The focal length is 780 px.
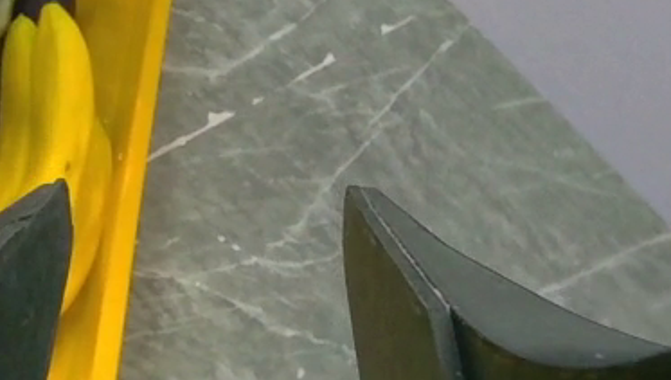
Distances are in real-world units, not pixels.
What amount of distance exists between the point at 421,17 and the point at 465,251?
223 millimetres

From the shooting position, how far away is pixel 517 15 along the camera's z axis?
27.13 inches

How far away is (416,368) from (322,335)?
404 mm

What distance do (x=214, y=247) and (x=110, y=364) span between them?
0.137m

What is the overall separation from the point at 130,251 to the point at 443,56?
1.214 ft

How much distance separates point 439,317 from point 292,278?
418mm

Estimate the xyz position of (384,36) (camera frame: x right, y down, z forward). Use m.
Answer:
(0.039, -0.128, 0.653)

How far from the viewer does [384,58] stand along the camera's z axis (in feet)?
2.096

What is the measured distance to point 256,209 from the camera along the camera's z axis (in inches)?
20.24

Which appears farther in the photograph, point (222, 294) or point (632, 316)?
point (632, 316)

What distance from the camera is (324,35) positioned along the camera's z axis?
0.624 meters

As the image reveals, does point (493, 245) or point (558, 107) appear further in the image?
point (558, 107)

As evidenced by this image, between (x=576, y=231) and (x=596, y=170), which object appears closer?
(x=576, y=231)

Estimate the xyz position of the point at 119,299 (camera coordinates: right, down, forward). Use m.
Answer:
(-0.106, 0.053, 0.377)

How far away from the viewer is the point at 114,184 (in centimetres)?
41.7

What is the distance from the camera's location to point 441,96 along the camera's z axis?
2.118ft

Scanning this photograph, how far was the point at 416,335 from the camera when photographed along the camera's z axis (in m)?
0.093

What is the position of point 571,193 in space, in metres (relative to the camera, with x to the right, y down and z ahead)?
(0.185, 0.001, 0.654)

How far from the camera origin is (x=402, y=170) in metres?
0.587

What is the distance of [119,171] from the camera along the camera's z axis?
417 millimetres

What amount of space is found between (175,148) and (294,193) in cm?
8.6

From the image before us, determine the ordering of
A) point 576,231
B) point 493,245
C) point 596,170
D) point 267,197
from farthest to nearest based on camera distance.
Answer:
1. point 596,170
2. point 576,231
3. point 493,245
4. point 267,197

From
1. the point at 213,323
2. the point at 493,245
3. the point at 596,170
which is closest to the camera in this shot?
the point at 213,323
